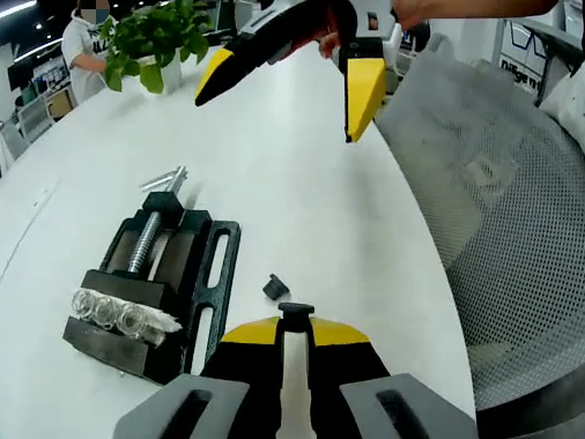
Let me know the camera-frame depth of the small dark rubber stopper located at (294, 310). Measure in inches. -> 4.7 in
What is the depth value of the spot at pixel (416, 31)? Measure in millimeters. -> 2036 mm
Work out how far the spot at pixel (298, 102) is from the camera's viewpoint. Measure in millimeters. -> 453 mm
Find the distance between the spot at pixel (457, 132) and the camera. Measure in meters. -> 0.234 m
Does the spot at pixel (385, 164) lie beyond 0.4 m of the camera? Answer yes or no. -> no
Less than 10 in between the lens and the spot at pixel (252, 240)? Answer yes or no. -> yes
